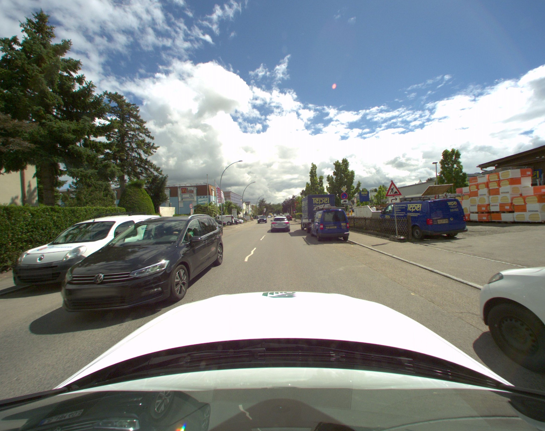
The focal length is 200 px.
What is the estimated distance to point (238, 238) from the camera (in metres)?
14.4

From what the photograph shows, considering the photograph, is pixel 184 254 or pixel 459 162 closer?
pixel 184 254

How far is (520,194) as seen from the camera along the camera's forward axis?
467 inches

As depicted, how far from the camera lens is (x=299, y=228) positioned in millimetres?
22865

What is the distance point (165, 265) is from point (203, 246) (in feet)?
4.04

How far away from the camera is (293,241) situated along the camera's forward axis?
473 inches

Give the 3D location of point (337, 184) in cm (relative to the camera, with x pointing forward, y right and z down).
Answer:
(3010, 962, -450)

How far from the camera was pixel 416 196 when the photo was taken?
1023cm

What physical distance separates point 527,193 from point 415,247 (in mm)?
10147

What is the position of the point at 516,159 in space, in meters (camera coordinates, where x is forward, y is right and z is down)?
(16.73, 20.49, -4.66)

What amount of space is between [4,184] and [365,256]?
72.7ft

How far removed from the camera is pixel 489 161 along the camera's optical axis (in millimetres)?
18611

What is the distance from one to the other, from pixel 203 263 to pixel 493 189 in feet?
59.0

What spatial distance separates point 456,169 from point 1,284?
43293mm

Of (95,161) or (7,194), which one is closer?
(95,161)

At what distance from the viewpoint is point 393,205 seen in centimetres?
1214

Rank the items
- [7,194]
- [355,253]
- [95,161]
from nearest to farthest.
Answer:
[355,253]
[95,161]
[7,194]

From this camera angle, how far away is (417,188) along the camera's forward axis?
197 ft

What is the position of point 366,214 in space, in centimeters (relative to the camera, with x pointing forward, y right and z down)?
(1609, 750, -11)

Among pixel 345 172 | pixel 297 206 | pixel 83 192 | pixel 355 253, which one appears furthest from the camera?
pixel 297 206

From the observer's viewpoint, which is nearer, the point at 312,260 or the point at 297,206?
the point at 312,260

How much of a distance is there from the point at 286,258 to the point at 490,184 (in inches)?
600

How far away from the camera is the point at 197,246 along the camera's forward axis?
4.91 metres
